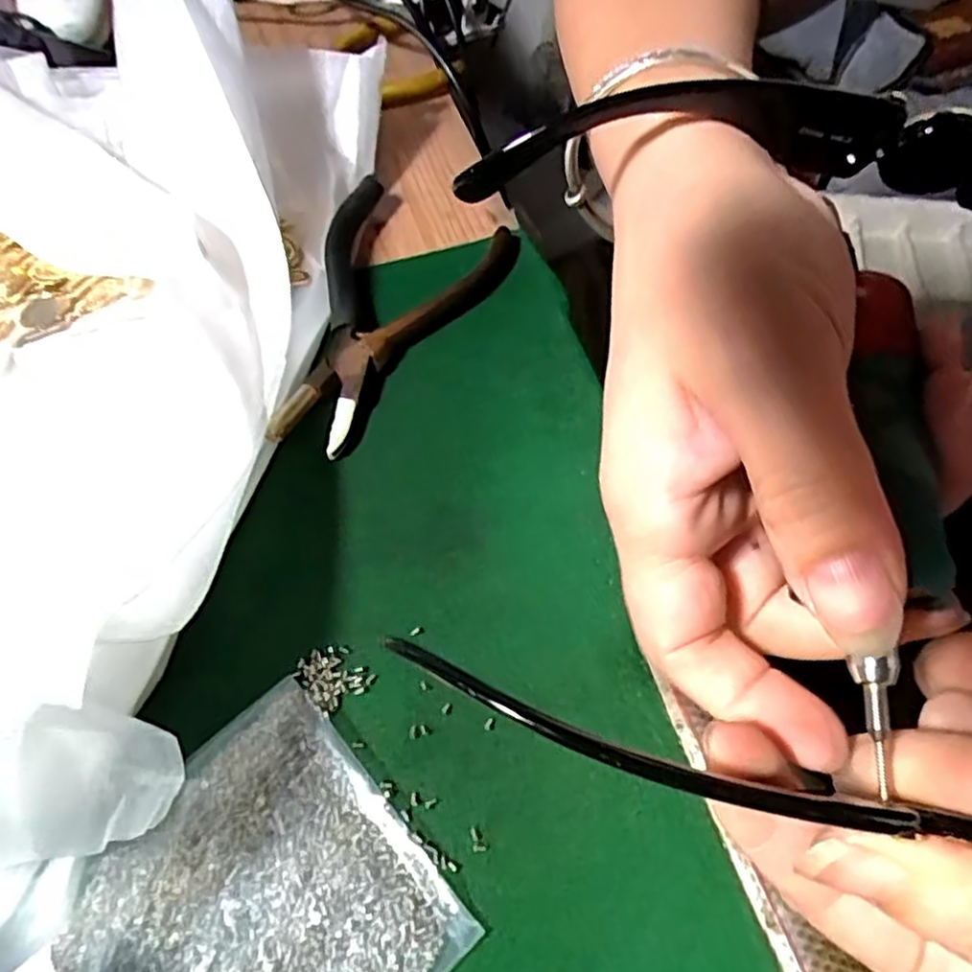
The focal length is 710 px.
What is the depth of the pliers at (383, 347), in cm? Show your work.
Edges: (375, 176), (271, 441)
True size parallel to the image plane ~ 12.2 cm
Size in the image = sqrt((375 - 271)**2 + (441 - 176)**2) = 285 px
Distance = focal length * true size / size in the image = 710 * 12.2 / 285 = 30.4 cm
